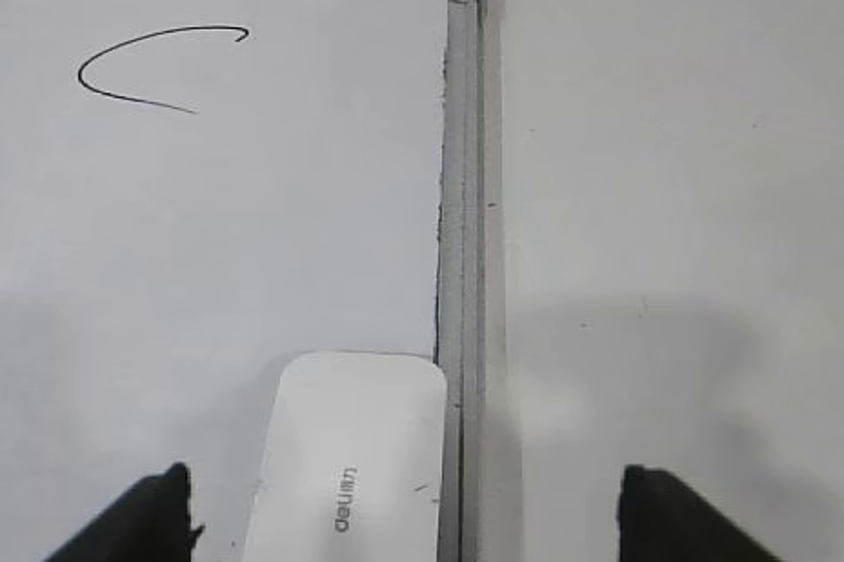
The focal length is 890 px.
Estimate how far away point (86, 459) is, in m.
0.347
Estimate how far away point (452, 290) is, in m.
0.394
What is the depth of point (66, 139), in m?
0.457
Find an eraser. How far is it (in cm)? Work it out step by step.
Location: (341, 542)
Edge pixels: (246, 534), (437, 550)
Size in the image = √((437 − 246)² + (550 − 534)²) = 192 px
True size ≈ 6.2 cm
Distance = focal length × true size ÷ size in the image = 890 × 6.2 ÷ 192 = 28.7 cm
